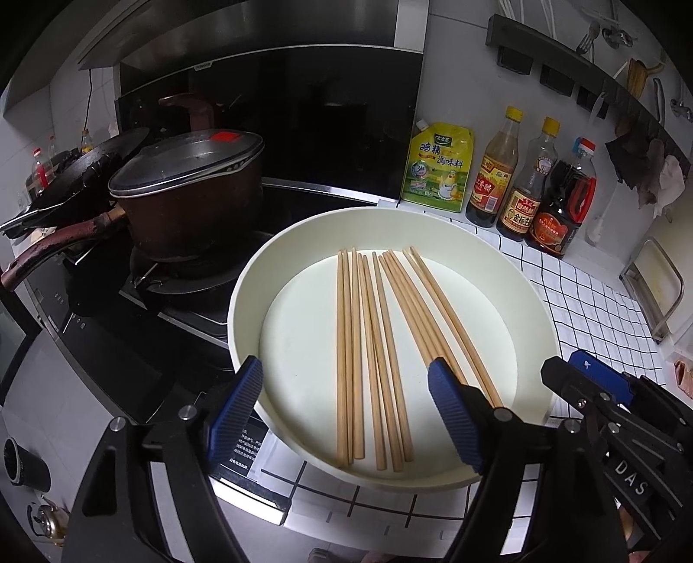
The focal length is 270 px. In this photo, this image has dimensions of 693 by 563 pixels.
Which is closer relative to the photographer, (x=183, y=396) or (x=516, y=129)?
(x=183, y=396)

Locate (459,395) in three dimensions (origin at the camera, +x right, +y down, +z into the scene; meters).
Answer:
(0.041, 0.038, 0.085)

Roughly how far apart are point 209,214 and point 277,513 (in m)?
0.27

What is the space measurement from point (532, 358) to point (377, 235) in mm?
228

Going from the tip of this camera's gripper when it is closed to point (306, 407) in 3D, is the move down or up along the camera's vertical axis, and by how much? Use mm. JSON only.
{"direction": "down", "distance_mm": 57}

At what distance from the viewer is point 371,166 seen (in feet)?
1.48

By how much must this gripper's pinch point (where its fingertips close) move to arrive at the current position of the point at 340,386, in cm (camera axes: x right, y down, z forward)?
(-0.4, 4.2, 7.3)

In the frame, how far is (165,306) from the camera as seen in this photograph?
0.27 m

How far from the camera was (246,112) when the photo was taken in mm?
426

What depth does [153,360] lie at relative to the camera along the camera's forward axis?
0.743 feet

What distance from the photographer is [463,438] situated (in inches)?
2.88

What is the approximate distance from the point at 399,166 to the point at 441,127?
0.13 m

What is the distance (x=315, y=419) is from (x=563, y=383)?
174mm

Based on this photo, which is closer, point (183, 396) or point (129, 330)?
point (183, 396)

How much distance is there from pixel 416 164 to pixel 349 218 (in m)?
0.27

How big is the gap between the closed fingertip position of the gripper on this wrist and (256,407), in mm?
60

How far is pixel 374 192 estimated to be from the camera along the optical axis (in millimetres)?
484

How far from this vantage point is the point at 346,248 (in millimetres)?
323

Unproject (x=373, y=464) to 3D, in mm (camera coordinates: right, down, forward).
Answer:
(20, 127, 163)

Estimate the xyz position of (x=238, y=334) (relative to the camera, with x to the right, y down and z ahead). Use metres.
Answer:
(-0.078, 0.032, 0.181)

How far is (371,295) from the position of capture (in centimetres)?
27.7

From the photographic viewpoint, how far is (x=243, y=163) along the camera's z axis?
8.70 inches

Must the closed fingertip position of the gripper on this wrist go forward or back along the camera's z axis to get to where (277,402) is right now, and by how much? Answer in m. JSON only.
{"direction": "forward", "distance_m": 0.063}

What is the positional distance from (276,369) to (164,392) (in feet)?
0.42

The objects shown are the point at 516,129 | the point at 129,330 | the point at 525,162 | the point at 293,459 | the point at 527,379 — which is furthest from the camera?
the point at 525,162

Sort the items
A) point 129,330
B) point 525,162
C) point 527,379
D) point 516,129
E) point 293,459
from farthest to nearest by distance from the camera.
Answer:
point 525,162
point 516,129
point 129,330
point 527,379
point 293,459
